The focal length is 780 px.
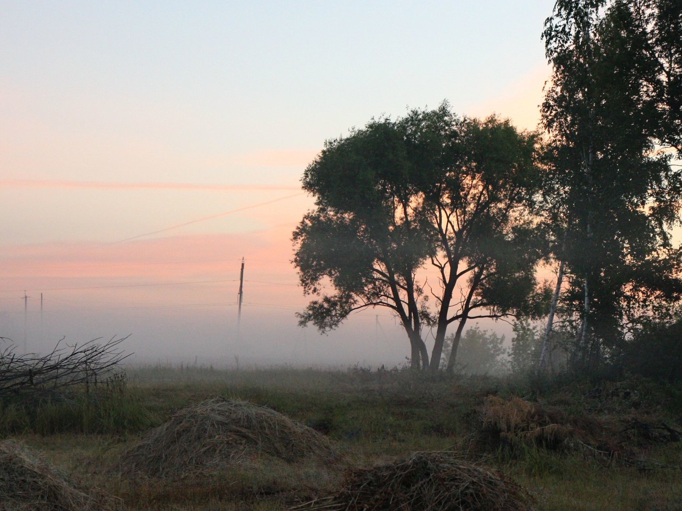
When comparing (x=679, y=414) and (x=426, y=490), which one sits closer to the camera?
(x=426, y=490)

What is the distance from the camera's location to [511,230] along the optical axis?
3315 centimetres

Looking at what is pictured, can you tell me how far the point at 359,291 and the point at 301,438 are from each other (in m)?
22.0

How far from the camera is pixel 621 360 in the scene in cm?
2050

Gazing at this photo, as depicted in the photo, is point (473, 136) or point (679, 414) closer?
point (679, 414)

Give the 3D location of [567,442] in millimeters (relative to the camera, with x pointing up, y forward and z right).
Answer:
(-2694, 11246, 3254)

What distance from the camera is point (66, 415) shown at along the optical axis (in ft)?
47.4

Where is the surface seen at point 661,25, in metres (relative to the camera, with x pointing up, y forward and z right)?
(5.74, 19.89, 8.02)

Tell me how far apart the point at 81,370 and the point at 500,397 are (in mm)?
8388

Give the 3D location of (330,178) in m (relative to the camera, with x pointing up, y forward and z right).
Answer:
(3.23, 32.90, -0.45)

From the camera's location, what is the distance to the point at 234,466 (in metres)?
10.1

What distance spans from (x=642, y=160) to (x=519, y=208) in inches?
473

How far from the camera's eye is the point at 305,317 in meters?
34.8

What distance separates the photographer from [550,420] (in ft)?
39.4

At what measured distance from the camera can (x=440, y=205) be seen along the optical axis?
33.4 meters

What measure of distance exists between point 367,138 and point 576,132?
1113 cm

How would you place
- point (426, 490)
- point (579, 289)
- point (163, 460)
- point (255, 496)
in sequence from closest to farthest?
point (426, 490)
point (255, 496)
point (163, 460)
point (579, 289)

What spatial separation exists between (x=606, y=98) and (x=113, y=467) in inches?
625

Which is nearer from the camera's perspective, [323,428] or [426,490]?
[426,490]

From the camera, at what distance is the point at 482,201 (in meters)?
33.1

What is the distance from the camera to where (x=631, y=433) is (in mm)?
12514

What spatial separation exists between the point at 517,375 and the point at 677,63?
34.9ft

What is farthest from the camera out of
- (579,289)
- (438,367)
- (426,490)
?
(438,367)
